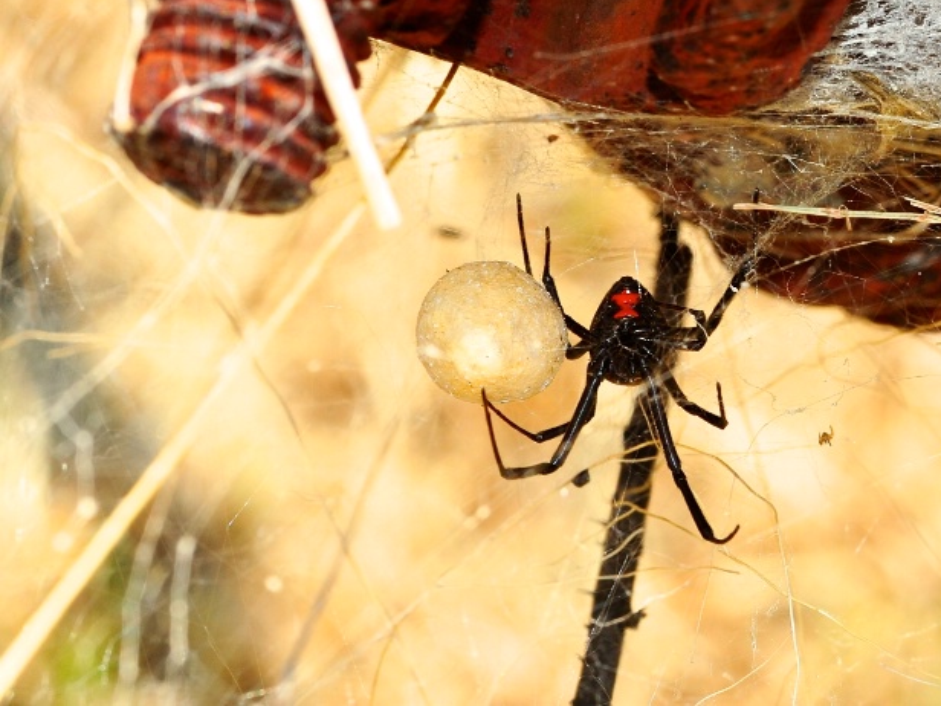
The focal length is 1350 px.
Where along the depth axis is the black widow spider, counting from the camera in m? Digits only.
0.113
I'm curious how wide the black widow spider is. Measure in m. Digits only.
0.020
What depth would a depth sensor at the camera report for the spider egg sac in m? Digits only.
0.092
